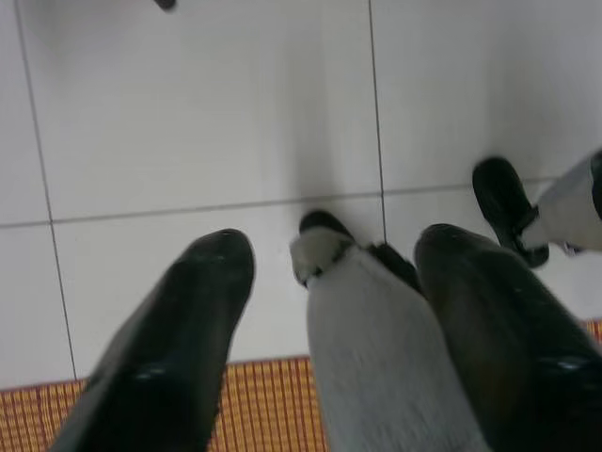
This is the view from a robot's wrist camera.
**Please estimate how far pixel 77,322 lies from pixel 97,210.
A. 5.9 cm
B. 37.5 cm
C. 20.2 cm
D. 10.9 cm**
C

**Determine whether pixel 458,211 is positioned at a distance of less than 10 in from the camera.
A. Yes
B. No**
B

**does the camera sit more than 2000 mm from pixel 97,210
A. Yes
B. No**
B

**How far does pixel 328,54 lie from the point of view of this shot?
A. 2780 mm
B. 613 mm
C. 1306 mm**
B

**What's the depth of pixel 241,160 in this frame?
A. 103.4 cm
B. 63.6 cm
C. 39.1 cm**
B

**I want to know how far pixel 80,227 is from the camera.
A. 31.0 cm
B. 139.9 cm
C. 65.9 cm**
C

